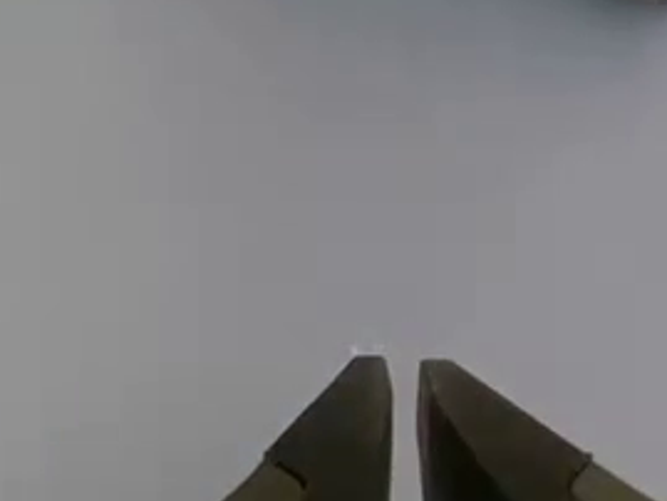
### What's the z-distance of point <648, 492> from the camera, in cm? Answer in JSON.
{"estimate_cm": 18.6}

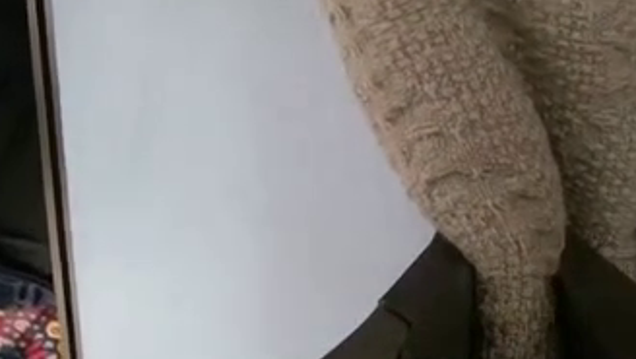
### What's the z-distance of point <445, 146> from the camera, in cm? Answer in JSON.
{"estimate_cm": 9.0}

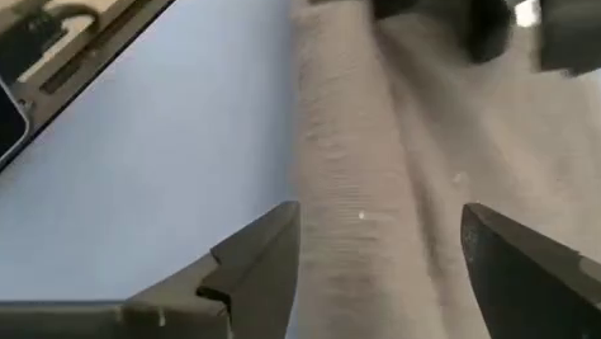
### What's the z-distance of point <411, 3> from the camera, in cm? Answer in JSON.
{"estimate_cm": 22.1}

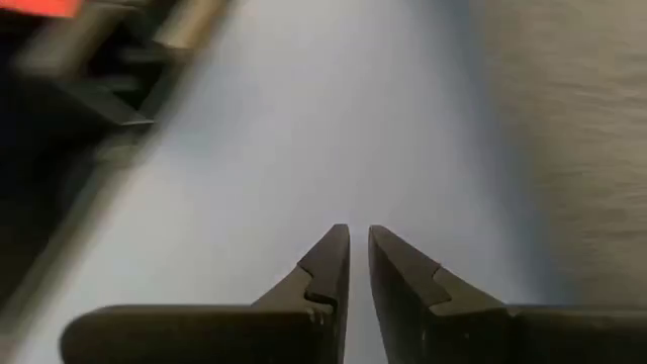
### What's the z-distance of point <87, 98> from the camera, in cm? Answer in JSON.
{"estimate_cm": 16.4}

